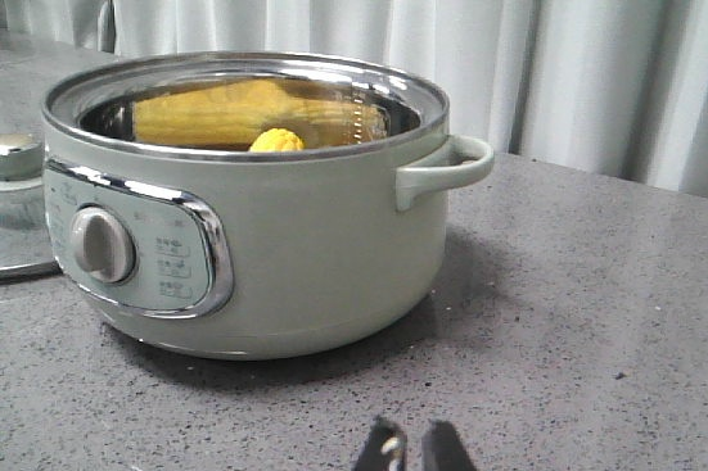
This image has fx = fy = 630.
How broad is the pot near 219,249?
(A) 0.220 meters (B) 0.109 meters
A
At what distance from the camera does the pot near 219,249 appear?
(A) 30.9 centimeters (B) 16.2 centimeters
A
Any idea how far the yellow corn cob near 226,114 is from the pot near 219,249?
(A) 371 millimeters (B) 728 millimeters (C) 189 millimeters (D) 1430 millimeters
C
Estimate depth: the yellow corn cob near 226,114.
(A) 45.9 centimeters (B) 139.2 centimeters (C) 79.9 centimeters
A
